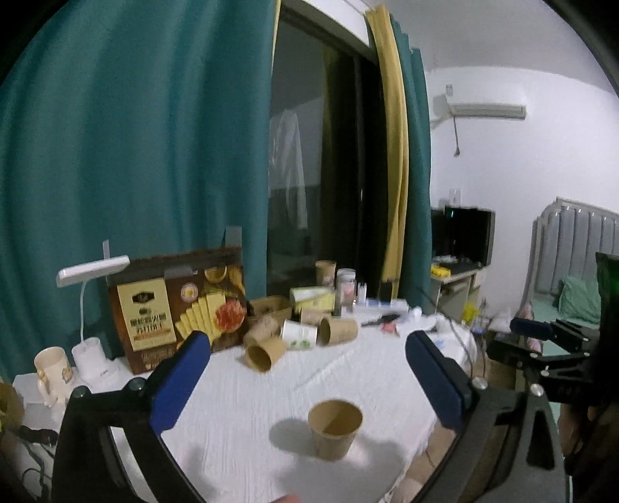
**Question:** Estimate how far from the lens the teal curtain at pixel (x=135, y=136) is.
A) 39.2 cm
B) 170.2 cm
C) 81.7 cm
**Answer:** A)

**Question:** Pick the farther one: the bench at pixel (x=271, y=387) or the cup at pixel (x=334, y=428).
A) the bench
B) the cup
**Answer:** A)

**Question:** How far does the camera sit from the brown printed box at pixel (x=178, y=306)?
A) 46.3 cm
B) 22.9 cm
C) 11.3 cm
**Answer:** A)

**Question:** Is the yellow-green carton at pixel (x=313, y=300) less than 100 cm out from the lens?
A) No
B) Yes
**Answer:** B)

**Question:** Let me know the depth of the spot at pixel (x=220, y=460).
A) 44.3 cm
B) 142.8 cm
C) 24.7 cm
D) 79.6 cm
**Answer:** C)

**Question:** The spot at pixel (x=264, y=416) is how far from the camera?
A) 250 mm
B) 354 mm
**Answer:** B)

